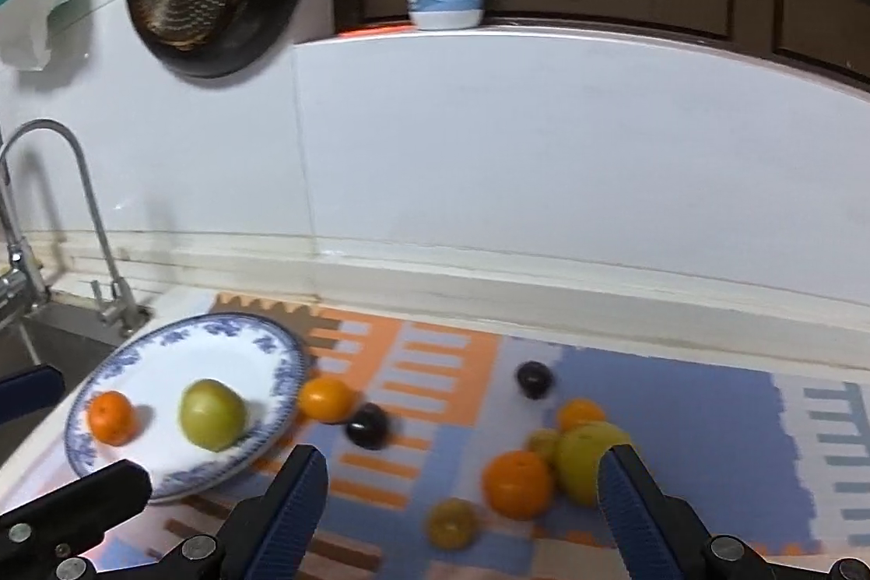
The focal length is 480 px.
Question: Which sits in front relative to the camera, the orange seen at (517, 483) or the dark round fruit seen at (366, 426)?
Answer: the orange

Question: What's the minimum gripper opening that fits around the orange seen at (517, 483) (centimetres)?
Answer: 3.9 cm

